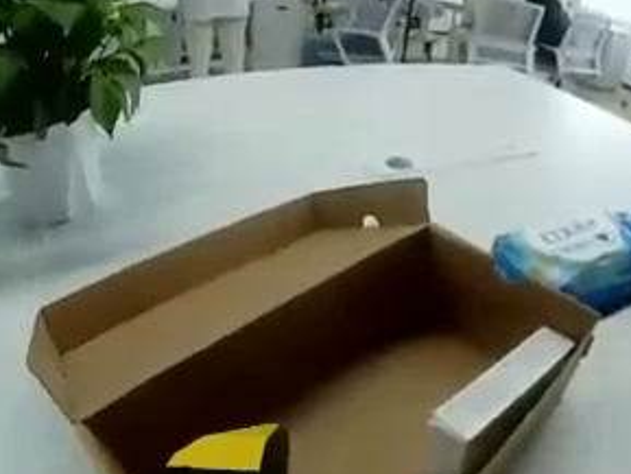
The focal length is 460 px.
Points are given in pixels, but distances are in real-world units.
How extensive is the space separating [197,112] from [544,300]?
73.8cm

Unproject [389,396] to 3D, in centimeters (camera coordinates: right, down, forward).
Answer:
(5.0, 11.7, 32.4)

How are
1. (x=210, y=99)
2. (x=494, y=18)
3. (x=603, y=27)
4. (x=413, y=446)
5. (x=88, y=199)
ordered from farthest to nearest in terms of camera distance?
1. (x=603, y=27)
2. (x=494, y=18)
3. (x=210, y=99)
4. (x=88, y=199)
5. (x=413, y=446)

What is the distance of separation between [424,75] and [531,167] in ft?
1.789

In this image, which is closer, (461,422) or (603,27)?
(461,422)

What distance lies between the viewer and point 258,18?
2961mm

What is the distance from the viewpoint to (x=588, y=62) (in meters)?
3.257

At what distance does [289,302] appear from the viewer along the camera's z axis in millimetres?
291

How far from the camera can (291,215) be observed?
46.3 cm

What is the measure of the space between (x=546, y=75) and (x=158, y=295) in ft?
11.377

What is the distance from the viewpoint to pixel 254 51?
3070mm

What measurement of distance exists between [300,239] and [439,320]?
164 mm

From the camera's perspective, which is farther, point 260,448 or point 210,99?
point 210,99

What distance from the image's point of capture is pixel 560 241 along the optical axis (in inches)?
14.88

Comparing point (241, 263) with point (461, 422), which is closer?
point (461, 422)

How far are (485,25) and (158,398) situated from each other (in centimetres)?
335.0

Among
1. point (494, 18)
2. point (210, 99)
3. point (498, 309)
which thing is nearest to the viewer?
point (498, 309)

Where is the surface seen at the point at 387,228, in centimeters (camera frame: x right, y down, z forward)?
(6.2, -0.8, 39.6)

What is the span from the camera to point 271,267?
390mm

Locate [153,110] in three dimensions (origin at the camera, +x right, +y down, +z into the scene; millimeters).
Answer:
(-337, -244, 869)

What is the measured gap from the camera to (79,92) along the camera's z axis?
0.467 m

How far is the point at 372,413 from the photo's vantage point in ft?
1.022

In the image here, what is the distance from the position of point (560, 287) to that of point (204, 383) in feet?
0.950
